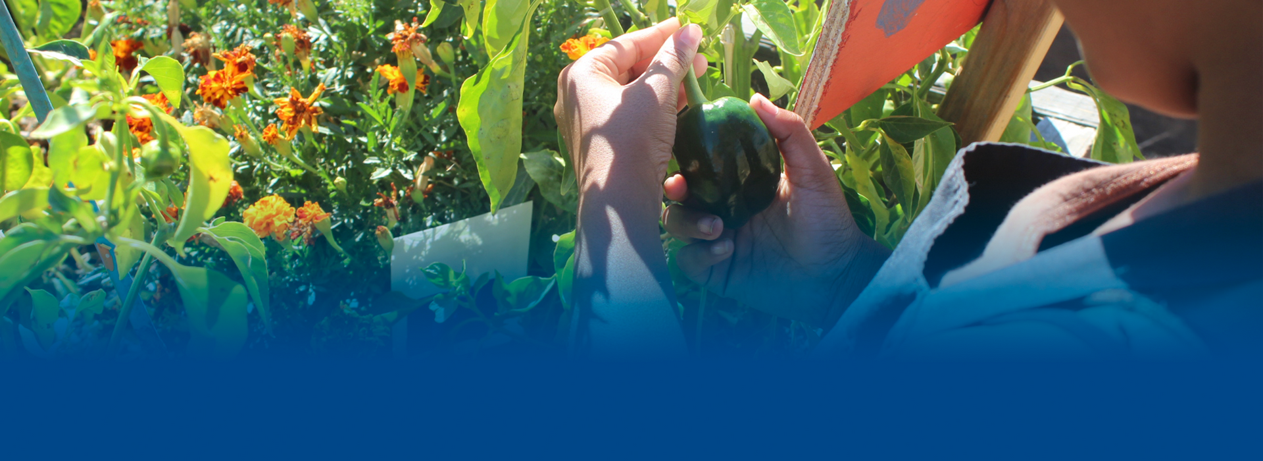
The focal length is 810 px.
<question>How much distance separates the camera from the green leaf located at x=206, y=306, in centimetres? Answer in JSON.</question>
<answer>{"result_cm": 57.9}</answer>
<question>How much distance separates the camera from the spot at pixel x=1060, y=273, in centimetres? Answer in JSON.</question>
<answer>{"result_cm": 59.4}</answer>
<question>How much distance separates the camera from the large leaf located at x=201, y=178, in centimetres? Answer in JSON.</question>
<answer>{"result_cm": 54.4}</answer>
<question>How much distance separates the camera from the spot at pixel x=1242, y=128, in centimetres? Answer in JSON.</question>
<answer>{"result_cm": 55.2}</answer>
